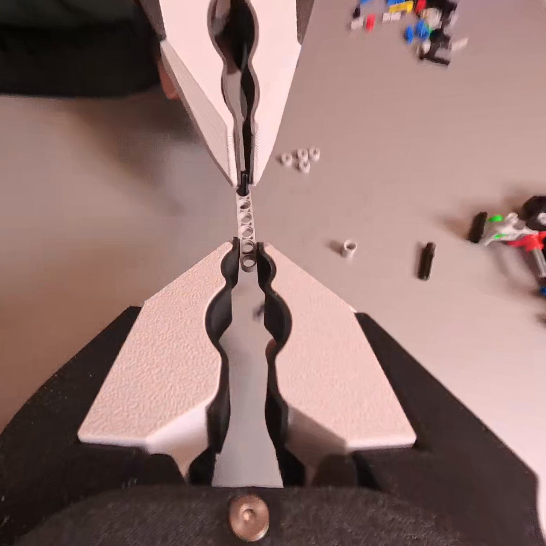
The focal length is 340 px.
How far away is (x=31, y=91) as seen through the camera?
26.0 centimetres

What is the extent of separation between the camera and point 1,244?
20.1cm

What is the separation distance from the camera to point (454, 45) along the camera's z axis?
0.29 m

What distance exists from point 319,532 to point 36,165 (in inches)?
10.86

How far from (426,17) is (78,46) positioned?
0.963ft

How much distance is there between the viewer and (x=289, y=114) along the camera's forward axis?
0.854 feet

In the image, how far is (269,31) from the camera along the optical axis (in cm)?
15.2

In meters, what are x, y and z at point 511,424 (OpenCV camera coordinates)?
(0.109, 0.070, 0.167)

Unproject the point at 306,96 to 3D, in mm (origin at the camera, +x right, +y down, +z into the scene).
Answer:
(23, -136, 270)

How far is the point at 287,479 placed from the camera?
0.15 meters

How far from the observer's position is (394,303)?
19.3cm

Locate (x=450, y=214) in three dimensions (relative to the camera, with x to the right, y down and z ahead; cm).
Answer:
(10.8, -3.6, 22.2)

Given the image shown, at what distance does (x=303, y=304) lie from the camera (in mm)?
98

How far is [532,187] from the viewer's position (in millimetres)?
233
